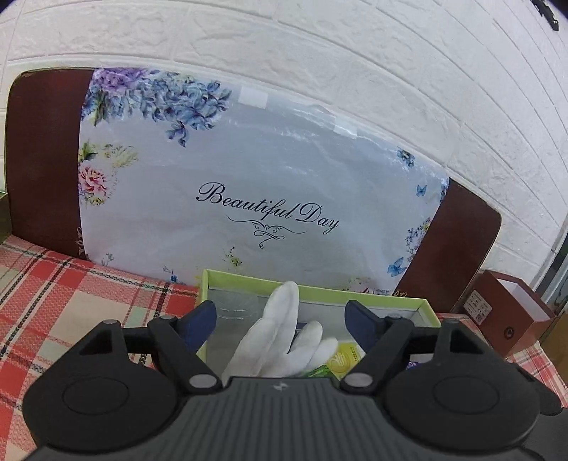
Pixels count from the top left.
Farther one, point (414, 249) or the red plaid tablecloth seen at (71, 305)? point (414, 249)
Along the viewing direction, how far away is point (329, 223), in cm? 32.3 centimetres
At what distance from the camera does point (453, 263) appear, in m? 0.403 metres
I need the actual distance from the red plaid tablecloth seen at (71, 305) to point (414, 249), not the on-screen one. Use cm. 47.3 centimetres
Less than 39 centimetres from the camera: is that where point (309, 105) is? yes
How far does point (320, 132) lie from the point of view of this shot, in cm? 26.7 centimetres
